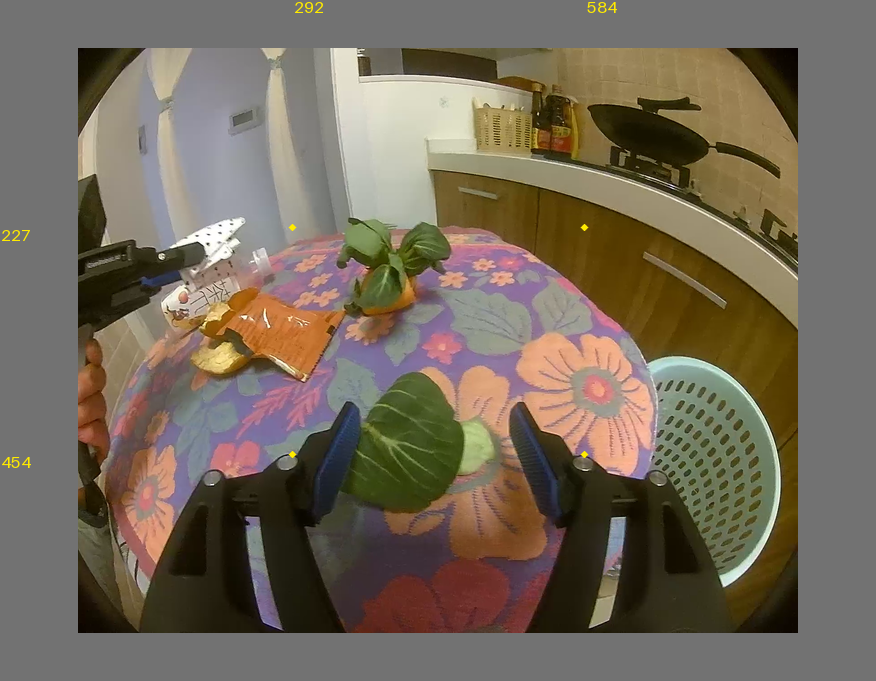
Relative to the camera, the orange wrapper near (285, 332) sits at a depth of 0.199 metres.
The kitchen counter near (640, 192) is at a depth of 0.254 metres.
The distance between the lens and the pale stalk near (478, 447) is 0.138 metres.
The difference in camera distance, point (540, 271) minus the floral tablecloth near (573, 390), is 0.116 metres.
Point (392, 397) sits 0.131 metres from the camera.
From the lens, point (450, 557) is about 0.095 metres away.
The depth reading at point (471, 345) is 0.198 metres.
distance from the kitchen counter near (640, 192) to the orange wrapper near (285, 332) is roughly 0.439 metres
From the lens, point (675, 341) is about 0.298 metres away.
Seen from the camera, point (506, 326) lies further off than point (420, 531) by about 0.105 metres.
